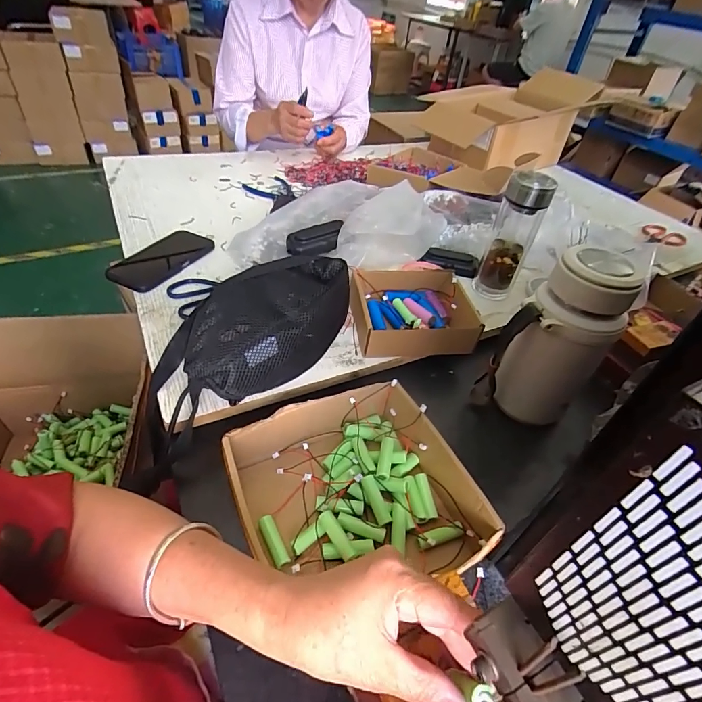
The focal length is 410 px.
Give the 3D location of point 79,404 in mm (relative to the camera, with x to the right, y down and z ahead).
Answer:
(-483, 96, 724)

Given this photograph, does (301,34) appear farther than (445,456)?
Yes

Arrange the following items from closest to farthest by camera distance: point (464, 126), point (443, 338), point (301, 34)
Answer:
point (443, 338), point (301, 34), point (464, 126)

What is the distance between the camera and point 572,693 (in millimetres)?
172

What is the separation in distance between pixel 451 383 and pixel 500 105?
3.665 feet

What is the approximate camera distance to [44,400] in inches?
27.80

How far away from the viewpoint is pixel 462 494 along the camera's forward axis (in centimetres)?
39.5

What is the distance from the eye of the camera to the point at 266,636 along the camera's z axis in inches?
8.84

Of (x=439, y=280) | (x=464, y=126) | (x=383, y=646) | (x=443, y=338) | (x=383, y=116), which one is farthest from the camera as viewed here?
(x=383, y=116)

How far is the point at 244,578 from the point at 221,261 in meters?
0.549

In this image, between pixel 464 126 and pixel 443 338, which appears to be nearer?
pixel 443 338

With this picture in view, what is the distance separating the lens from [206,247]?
71.3cm

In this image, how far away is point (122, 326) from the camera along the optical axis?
2.028 ft

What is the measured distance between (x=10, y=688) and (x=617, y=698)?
0.234 m

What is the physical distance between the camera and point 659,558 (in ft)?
0.377

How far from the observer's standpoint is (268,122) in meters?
1.021

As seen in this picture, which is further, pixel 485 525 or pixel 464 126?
pixel 464 126

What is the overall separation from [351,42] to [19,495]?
124.8cm

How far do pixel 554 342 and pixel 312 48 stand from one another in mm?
1106

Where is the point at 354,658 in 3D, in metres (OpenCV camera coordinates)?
(0.002, 0.159, 0.211)

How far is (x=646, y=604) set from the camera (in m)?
0.123

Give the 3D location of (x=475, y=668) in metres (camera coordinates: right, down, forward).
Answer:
(0.055, 0.142, 0.182)

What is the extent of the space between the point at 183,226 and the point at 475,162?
2.579ft
